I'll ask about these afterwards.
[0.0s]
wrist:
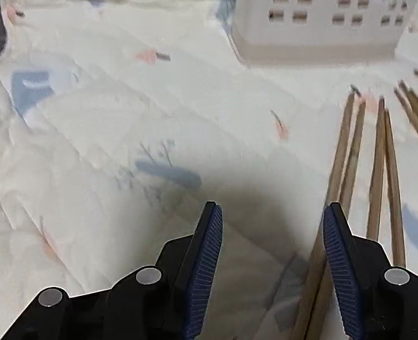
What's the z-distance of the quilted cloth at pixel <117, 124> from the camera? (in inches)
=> 9.9 in
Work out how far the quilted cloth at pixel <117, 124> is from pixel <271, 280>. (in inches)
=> 6.2 in
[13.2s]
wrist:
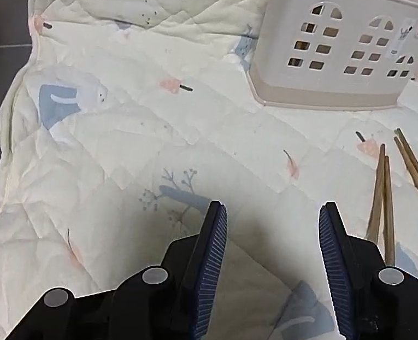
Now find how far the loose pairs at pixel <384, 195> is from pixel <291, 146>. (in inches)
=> 3.8 in
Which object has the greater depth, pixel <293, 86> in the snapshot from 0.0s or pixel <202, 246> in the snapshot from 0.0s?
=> Pixel <293, 86> in the snapshot from 0.0s
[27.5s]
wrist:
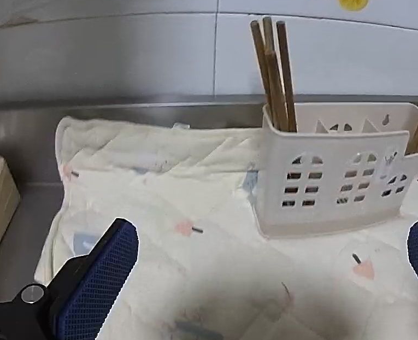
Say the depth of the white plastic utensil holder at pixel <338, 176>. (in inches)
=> 12.9 in
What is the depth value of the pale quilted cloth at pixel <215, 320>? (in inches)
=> 11.7 in
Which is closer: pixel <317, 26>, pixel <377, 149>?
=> Pixel <377, 149>
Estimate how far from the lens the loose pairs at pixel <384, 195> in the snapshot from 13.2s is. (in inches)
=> 10.7 in
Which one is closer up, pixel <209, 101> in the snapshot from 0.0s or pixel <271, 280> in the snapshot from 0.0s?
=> Pixel <271, 280> in the snapshot from 0.0s
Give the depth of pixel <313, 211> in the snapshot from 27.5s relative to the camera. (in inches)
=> 14.1 in
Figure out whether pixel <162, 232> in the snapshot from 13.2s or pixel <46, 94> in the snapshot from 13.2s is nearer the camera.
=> Pixel <162, 232> in the snapshot from 13.2s
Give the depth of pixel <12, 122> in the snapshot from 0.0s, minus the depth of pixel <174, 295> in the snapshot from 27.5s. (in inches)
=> -3.2 in
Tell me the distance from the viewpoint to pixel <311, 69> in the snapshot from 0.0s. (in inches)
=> 12.1 in
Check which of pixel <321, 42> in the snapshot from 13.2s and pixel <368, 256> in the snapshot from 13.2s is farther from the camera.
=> Pixel <321, 42> in the snapshot from 13.2s
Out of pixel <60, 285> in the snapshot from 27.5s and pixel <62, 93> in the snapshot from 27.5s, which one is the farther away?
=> Pixel <62, 93> in the snapshot from 27.5s
